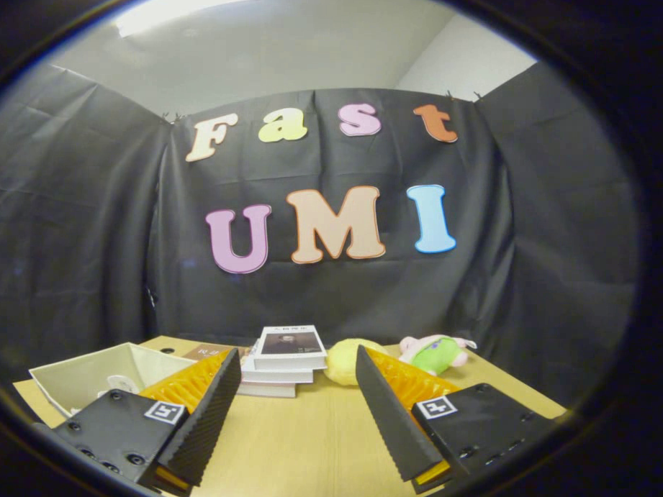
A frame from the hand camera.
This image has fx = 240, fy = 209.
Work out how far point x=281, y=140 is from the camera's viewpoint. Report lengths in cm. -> 103.1
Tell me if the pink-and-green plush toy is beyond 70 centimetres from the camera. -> No.
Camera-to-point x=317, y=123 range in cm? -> 102.4
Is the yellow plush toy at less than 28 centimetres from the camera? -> No.
